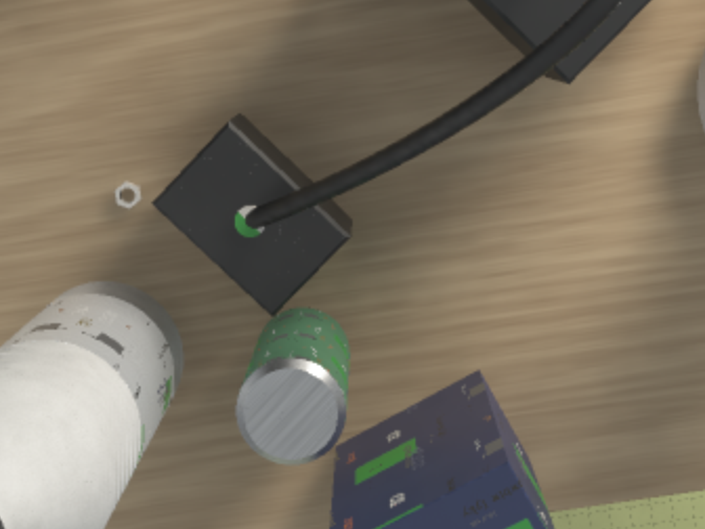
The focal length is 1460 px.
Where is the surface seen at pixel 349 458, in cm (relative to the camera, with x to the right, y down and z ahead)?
(-0.2, 10.6, 79.7)

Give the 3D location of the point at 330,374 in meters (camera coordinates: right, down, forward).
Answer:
(-0.011, 0.053, 0.697)

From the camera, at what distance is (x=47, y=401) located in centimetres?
59.0

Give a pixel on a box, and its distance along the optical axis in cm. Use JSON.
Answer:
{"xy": [439, 519], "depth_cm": 65.9}

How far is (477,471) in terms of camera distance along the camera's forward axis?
26.15 inches

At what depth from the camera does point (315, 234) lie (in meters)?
0.75

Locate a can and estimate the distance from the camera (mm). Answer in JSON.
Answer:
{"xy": [296, 387], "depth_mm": 694}

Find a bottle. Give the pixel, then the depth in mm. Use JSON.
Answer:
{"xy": [40, 439], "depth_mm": 575}

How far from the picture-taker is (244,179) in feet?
2.44

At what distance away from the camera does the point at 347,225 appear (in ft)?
2.54

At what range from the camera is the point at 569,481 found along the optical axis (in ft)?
2.75

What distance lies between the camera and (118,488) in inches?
24.30

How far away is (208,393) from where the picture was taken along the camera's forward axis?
32.81 inches
